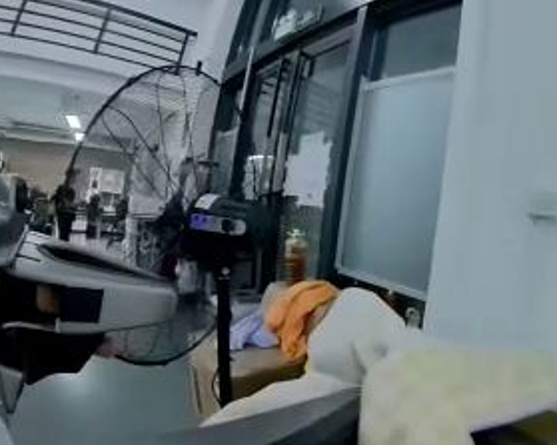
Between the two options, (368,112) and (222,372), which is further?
(368,112)

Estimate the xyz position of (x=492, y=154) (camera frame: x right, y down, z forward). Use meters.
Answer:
(0.672, -0.242, 0.798)

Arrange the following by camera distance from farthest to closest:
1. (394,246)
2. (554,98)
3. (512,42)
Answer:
(394,246) > (512,42) > (554,98)

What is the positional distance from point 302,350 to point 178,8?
18.226 feet

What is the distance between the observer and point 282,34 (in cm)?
265.0

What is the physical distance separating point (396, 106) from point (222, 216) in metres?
1.314

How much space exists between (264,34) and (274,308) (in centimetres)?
307.6

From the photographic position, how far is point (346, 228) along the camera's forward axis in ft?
6.210

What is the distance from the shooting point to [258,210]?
80.9 cm

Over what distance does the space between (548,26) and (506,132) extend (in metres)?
0.414

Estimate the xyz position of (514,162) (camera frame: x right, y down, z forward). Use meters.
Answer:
(0.709, -0.207, 0.729)

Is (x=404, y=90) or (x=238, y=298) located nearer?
(x=404, y=90)

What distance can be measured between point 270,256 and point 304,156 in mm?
884

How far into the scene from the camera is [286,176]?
99.45 inches

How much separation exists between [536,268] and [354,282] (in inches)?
49.38

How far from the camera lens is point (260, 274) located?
274.6cm

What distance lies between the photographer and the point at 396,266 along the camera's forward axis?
5.024 feet

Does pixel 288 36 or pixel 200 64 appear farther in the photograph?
pixel 200 64

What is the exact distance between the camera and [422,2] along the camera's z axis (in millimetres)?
1520

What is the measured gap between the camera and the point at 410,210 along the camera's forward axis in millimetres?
1463

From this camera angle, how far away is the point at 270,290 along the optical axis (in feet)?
5.413

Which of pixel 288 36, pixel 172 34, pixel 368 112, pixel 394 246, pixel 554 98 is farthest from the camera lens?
pixel 172 34

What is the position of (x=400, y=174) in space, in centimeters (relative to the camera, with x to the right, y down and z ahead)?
(64.2, -27.3, 153.9)
